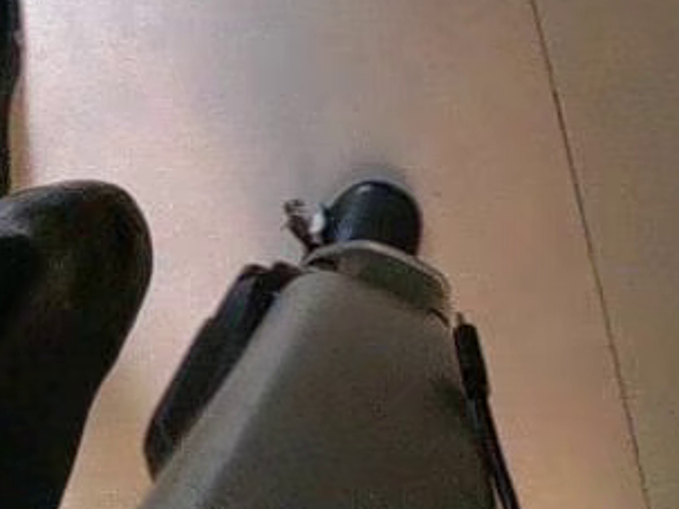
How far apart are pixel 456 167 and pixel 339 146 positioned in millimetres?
80

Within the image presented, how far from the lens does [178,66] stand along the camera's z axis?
61.0 centimetres

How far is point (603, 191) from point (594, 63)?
3.39 inches

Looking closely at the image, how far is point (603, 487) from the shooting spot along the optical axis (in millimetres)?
666

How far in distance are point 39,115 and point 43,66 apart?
35 mm

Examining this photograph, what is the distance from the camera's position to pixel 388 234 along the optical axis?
58.9 centimetres

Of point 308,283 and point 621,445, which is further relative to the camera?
point 621,445

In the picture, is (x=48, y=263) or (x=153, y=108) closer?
(x=48, y=263)

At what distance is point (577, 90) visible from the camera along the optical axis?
0.592 meters

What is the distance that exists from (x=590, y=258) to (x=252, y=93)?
0.257 metres

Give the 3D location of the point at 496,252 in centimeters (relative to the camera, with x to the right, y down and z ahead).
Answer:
(10.8, -0.2, 62.7)

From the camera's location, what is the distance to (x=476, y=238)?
62.5 cm

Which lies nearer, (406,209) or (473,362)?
(473,362)

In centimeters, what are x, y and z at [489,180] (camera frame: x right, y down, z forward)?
(10.2, -5.1, 61.4)

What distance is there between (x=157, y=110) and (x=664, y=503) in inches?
17.82

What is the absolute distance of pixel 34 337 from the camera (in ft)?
0.245

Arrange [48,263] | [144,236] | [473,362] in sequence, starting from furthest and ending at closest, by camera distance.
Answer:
[473,362] → [144,236] → [48,263]

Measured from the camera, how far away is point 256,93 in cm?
61.1

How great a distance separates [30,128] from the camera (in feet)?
2.071

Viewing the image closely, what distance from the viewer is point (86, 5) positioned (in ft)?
1.979

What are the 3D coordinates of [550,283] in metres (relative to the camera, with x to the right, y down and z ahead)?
(0.145, 0.019, 0.628)

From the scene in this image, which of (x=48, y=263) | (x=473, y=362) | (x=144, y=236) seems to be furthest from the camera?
(x=473, y=362)
